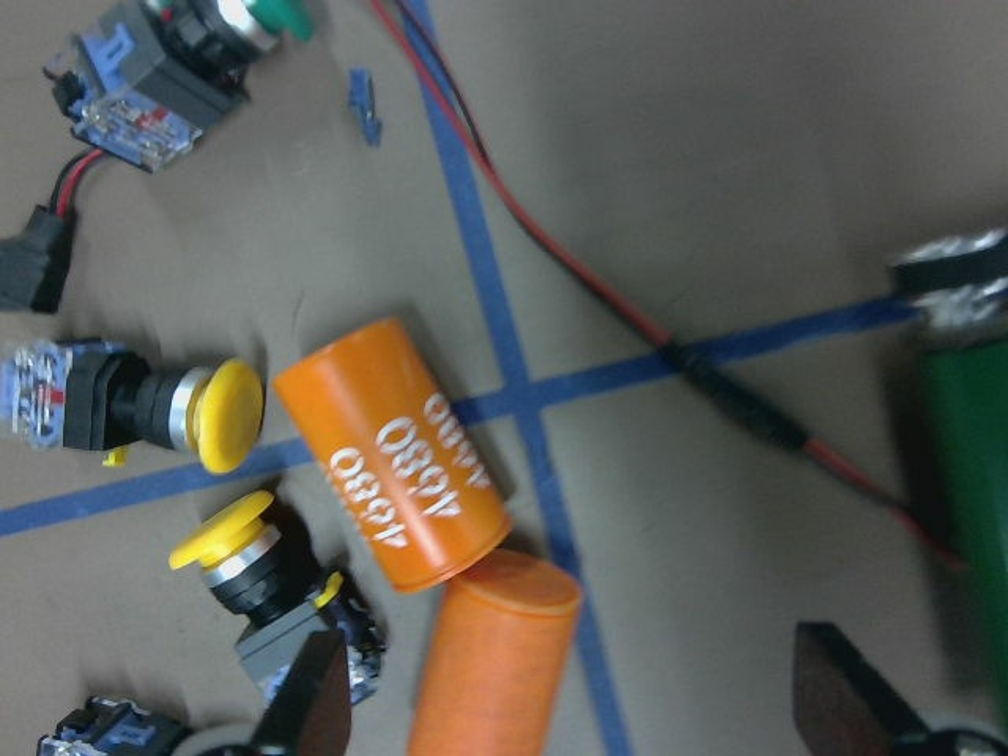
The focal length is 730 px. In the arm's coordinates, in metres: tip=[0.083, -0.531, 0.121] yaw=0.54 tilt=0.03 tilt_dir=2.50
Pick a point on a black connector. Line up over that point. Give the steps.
Black connector: at (33, 255)
Spot straight below the gripper: (548, 512)
Offset right in the image: about -0.177 m
Offset up in the image: about 0.096 m
Image right, in the arm's axes = (cos(yaw), sin(yaw)) = (cos(0.54), sin(0.54)) = (0.858, 0.514)
Image up, in the arm's axes = (-sin(yaw), cos(yaw)) = (-0.514, 0.858)
Move = offset right * image right + offset up * image up = -0.177 * (0.858, 0.514) + 0.096 * (-0.514, 0.858) = (-0.201, -0.009) m
Goal = tip + move = (0.083, -0.531) + (-0.201, -0.009) = (-0.118, -0.540) m
Length of the move = sqrt((-0.201)^2 + (-0.009)^2) = 0.201 m
Lined up to begin with (within 0.02 m)? 0.201 >= 0.02, so no
